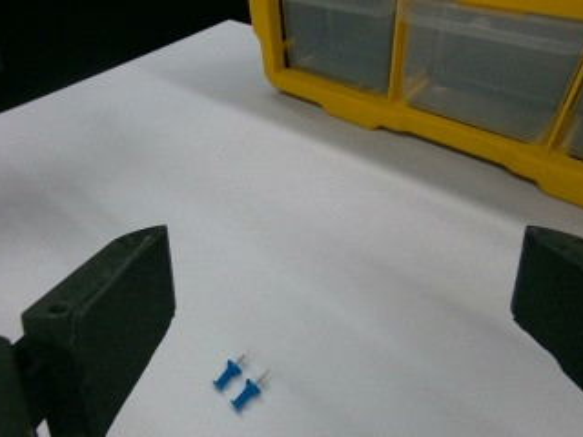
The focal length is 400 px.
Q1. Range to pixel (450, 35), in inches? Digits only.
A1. 10.3

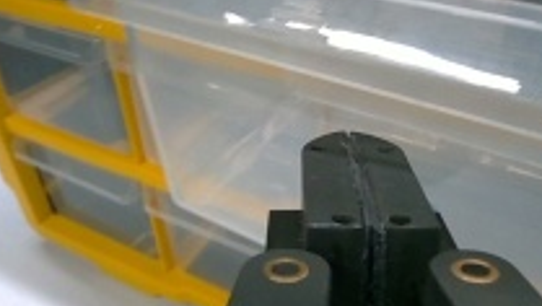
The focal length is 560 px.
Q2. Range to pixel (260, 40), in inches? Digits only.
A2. 3.9

